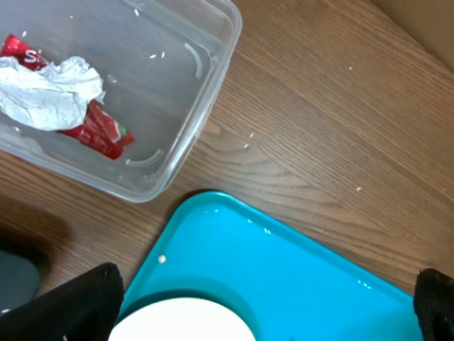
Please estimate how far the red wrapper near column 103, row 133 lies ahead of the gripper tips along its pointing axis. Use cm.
21.3 centimeters.

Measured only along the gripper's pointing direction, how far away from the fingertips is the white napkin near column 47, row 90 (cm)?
19.7 centimeters.

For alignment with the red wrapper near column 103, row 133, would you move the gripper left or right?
Left.

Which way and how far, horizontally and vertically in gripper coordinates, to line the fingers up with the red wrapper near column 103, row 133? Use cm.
Left by 16.2 centimeters, then down by 2.5 centimeters.

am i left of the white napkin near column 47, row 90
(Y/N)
N.

